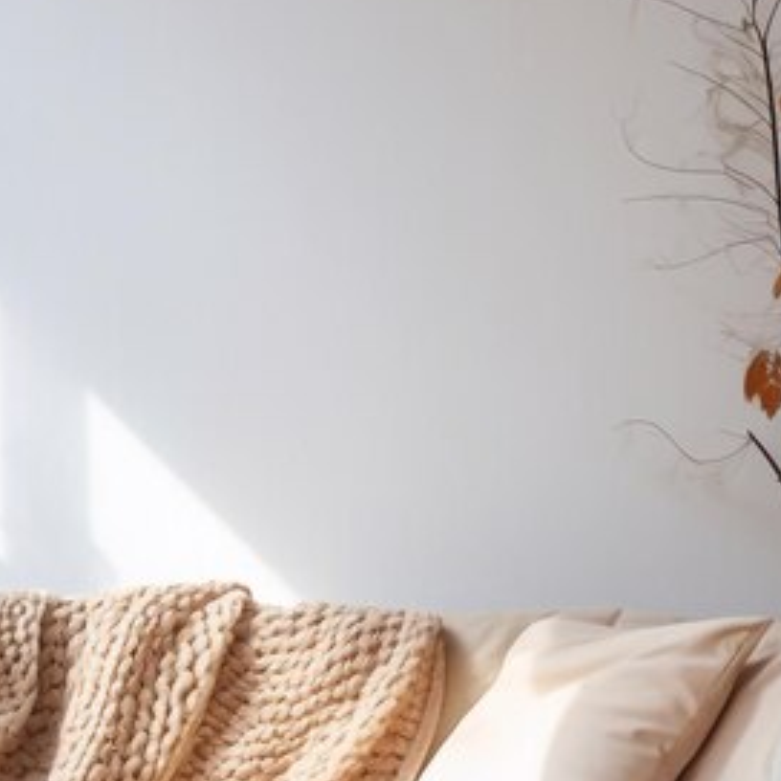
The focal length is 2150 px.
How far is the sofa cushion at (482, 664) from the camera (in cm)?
317.6
